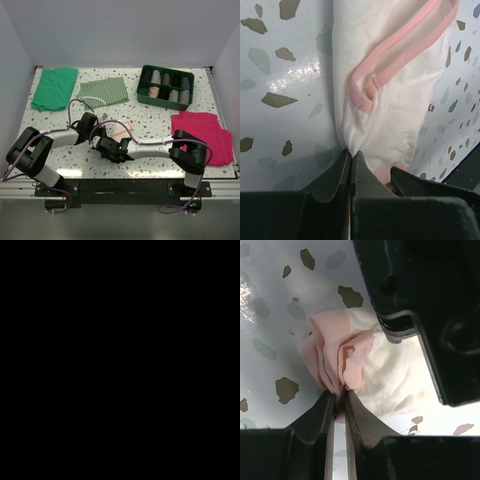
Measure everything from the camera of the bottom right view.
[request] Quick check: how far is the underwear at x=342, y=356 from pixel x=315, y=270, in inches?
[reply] 1.9 inches
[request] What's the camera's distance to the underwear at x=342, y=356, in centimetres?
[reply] 12.7 centimetres
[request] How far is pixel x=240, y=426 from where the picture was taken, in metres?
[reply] 0.141 metres
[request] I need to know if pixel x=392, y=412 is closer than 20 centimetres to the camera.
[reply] Yep
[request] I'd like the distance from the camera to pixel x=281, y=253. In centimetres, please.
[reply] 10.8 centimetres
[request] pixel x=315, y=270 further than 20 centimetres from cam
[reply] Nope
